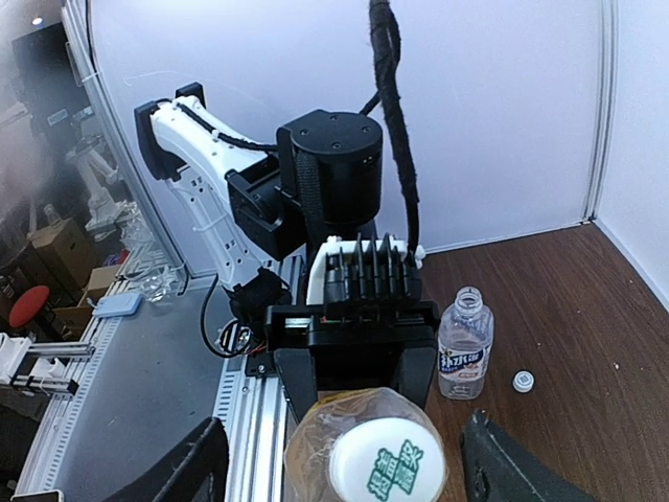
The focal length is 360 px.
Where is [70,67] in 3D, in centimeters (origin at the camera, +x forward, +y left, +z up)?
(55.8, 59.8, 40.3)

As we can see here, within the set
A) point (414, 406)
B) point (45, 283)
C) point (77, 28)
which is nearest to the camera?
point (414, 406)

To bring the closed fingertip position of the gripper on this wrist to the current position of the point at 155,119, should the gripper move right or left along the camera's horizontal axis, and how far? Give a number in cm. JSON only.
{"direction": "left", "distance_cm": 21.7}

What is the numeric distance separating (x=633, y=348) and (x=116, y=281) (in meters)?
1.22

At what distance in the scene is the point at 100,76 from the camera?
0.52 metres

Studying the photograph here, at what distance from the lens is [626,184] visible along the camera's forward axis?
0.57 m

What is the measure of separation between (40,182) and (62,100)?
2.77 m

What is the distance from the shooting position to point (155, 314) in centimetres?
73.6

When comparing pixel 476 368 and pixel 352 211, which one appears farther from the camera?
pixel 476 368

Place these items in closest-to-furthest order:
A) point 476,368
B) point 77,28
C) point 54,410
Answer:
point 476,368
point 77,28
point 54,410

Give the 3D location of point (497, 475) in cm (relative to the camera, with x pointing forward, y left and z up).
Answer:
(6.8, -3.8, -5.5)

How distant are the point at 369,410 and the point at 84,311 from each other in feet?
5.29

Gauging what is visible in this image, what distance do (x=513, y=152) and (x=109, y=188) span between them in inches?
52.04

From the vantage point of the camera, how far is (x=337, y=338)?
0.18m

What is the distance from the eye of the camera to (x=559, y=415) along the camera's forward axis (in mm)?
394

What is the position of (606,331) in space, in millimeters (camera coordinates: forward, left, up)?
(470, -450, -138)

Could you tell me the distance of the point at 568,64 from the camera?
53.4cm

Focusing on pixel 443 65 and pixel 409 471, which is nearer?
pixel 409 471

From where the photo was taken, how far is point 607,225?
0.66 m

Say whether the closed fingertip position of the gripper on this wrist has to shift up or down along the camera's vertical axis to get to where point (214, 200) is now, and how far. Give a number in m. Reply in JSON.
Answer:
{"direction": "up", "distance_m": 0.122}

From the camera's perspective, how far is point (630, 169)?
1.801ft

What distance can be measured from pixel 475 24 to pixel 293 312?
58.9cm

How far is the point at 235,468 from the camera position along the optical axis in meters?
0.43

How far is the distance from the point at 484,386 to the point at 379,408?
422 mm

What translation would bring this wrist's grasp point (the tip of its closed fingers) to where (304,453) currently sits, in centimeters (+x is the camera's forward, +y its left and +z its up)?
(2.3, 1.4, -2.1)

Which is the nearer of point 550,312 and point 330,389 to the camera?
point 330,389

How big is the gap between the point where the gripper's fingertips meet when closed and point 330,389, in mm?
103
